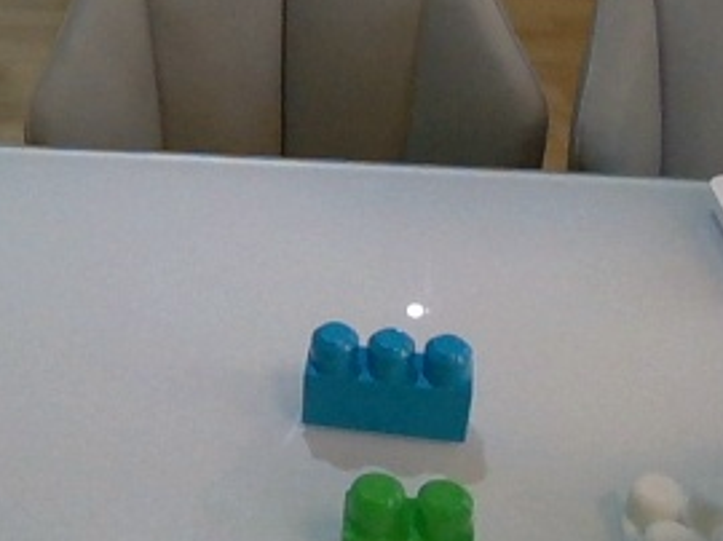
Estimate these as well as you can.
From the camera's point of view, is the point at (x=199, y=113) or the point at (x=245, y=373) farther away? -> the point at (x=199, y=113)
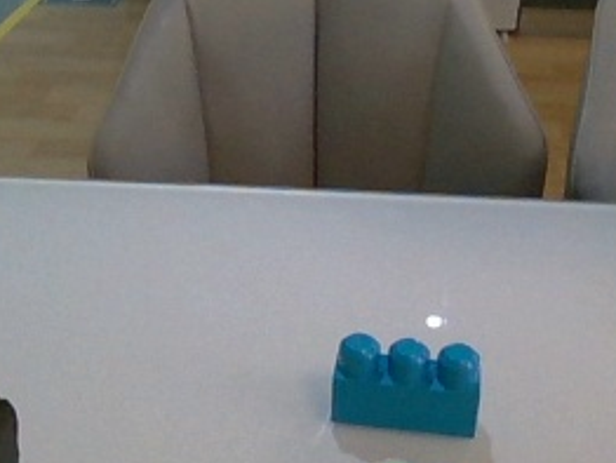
From the camera's point of view, is the point at (x=349, y=66) or the point at (x=288, y=349) farther away? -> the point at (x=349, y=66)
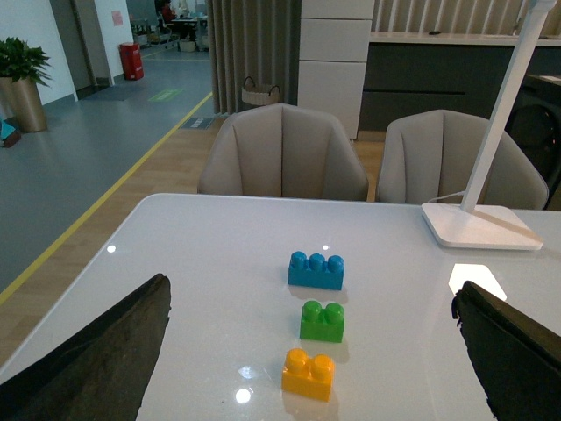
From the camera's point of view, is the point at (x=536, y=180) or the point at (x=309, y=393) farther away? -> the point at (x=536, y=180)
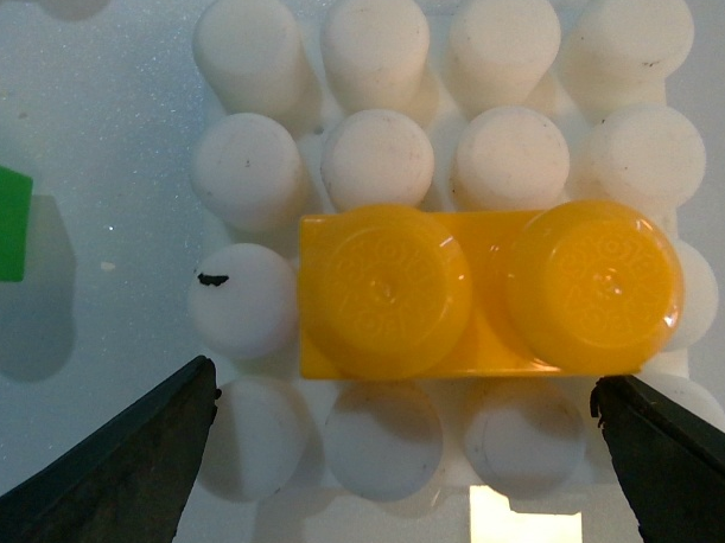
From the camera's point of view, is the point at (x=522, y=58) or the point at (x=558, y=232) farther away? -> the point at (x=522, y=58)
